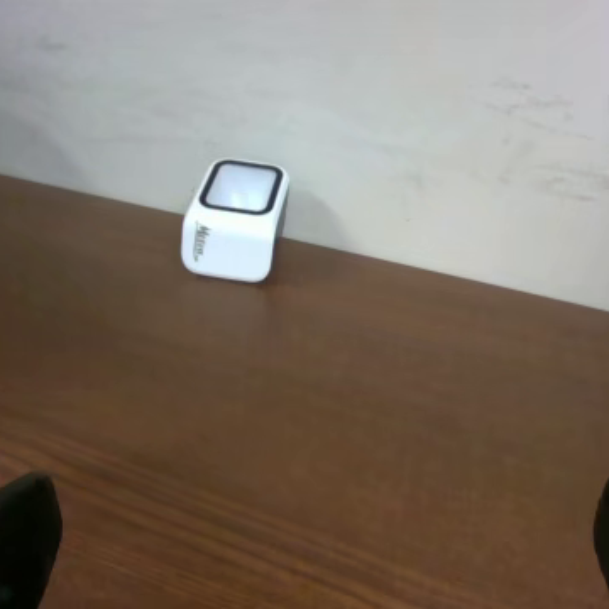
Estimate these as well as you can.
Would you mind estimating how wide the scanner at [237, 222] is?
[A] 52 millimetres [B] 92 millimetres
Answer: [B]
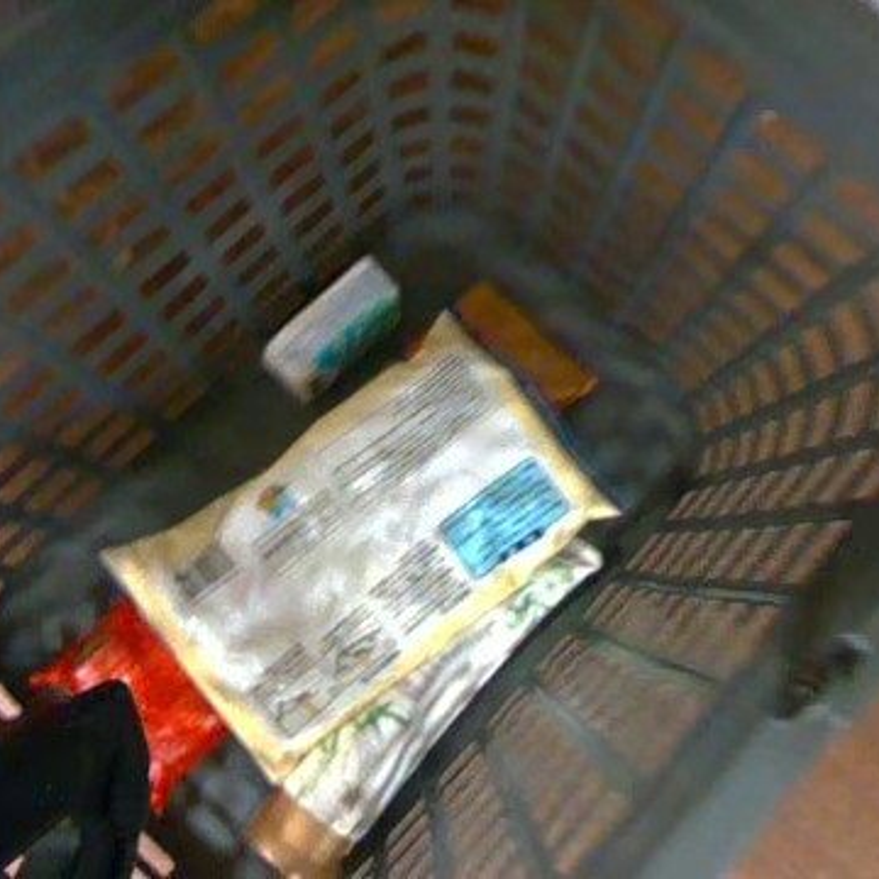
Would you mind estimating how wide the small box at [338, 330] is?
[A] 9 millimetres [B] 38 millimetres [C] 4 millimetres [D] 19 millimetres
Answer: [B]
